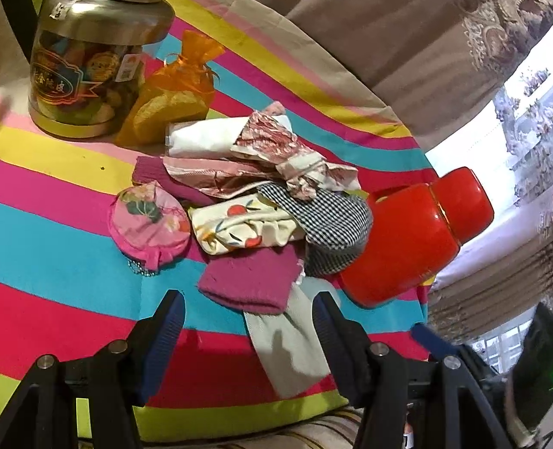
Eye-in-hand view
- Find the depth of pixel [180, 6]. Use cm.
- Close to 33.7 centimetres.
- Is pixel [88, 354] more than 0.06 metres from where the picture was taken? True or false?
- True.
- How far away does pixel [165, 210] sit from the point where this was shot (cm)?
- Roughly 21.6 centimetres from the viewpoint.
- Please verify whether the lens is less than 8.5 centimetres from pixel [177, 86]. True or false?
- False.
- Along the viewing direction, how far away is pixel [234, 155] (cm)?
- Around 24.4 centimetres.
